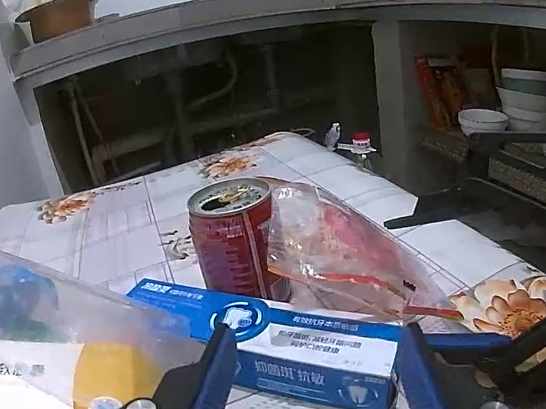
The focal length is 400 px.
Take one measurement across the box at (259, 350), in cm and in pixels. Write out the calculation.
Real span ≈ 5.5 cm
Endpoints: (253, 389), (268, 301)
Apparent span = √((268 − 253)² + (389 − 301)²) = 89 px
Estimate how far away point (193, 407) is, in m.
0.077
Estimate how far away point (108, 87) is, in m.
1.220
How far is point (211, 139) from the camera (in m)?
1.349
